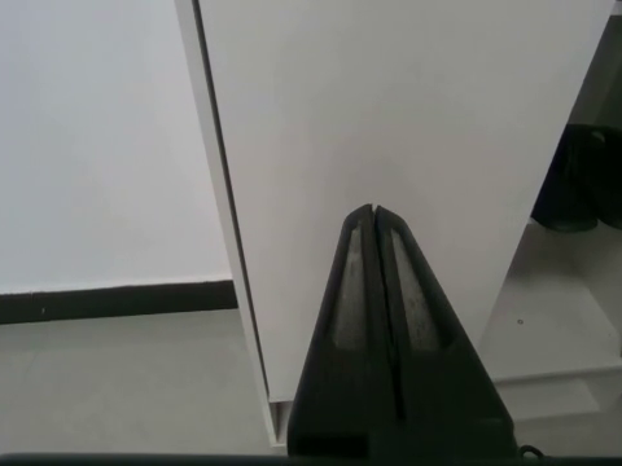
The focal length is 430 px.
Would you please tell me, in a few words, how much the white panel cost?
Sorry, the photo can't show that.
Is the gap between the camera and point (75,264) smaller than 0.5 m?
No.
Estimate depth: the point @ (600,181). A rough figure will do. Use a full sentence.
The range from the camera to the point @ (600,181) is 0.46 m.
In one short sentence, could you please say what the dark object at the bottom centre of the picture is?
It is a black gripper with its two fingers closed together.
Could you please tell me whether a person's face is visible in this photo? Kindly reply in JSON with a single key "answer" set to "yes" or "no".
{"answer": "no"}
Say the depth of point (531,60). A rough figure will do. Use a full sentence.
The scene depth at point (531,60) is 0.25 m.
